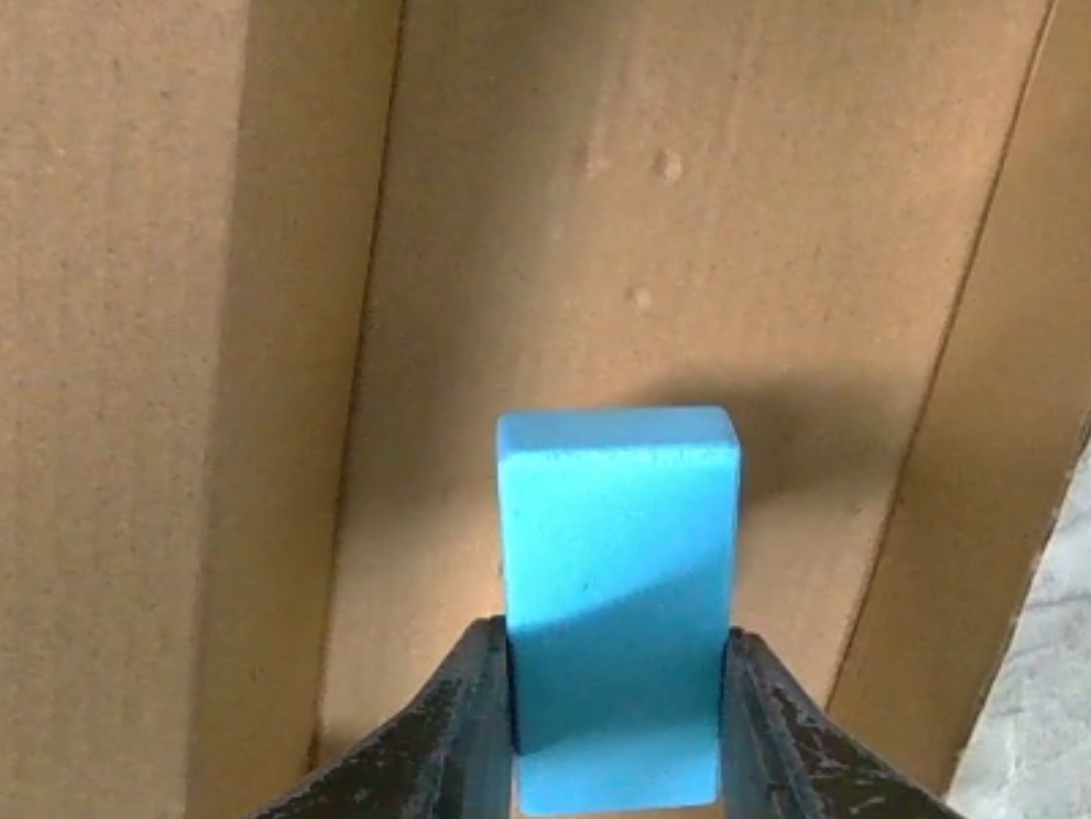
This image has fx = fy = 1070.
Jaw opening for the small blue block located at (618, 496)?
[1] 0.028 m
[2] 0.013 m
[1] 0.028 m
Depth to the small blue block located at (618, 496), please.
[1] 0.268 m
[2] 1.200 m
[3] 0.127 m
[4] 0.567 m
[3] 0.127 m
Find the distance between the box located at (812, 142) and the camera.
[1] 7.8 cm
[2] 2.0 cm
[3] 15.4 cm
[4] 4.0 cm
[3] 15.4 cm
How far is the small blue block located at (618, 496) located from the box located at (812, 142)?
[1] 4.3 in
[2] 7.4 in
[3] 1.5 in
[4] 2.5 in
[4] 2.5 in
